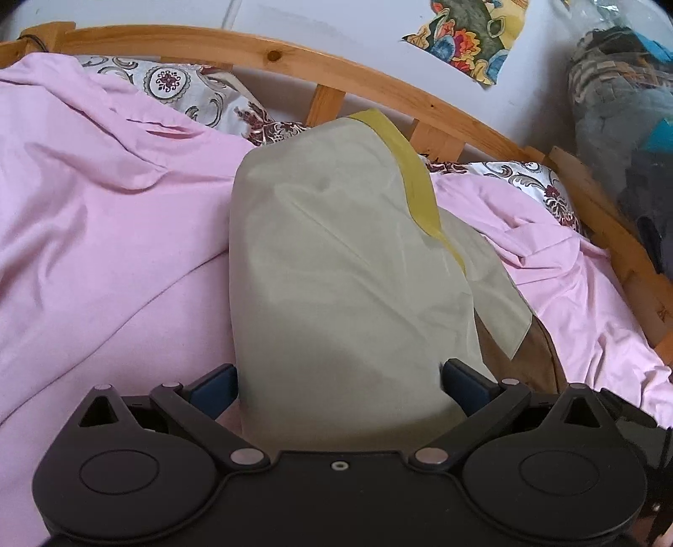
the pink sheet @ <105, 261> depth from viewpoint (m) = 0.191
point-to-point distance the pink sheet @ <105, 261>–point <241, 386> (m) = 0.161
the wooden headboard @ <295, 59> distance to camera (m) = 0.391
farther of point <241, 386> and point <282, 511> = point <241, 386>
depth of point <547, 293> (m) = 0.387
